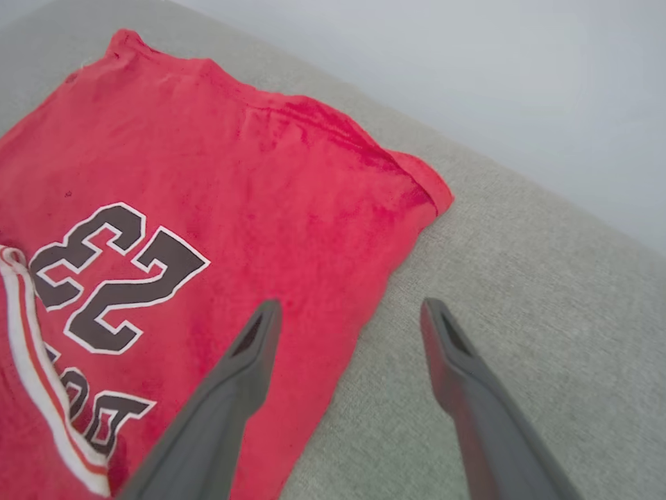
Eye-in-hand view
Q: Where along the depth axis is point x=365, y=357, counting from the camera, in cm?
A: The distance between the lens and point x=365, y=357 is 19.2 cm.
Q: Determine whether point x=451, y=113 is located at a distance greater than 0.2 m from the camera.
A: yes
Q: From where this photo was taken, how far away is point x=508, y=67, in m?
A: Point x=508, y=67 is at a depth of 0.329 m.
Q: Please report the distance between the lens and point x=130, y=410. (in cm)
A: Point x=130, y=410 has a depth from the camera of 17.5 cm.
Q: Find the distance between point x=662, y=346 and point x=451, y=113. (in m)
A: Point x=662, y=346 and point x=451, y=113 are 0.308 m apart.
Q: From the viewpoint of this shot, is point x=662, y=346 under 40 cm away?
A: yes
